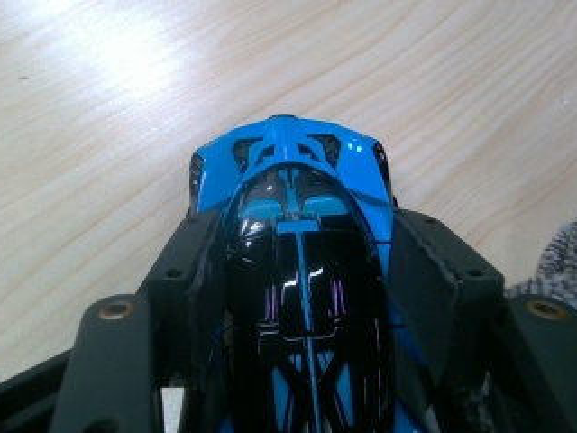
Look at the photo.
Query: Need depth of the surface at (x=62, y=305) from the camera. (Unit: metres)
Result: 0.128 m
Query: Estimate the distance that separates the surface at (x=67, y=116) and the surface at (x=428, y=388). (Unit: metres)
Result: 0.178 m
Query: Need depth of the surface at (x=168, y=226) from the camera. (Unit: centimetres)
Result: 14.5 cm
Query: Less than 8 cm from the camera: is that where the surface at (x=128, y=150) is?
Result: no
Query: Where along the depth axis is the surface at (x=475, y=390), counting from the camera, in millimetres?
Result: 74 mm
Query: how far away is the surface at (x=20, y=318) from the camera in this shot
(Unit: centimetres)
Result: 12.6 cm
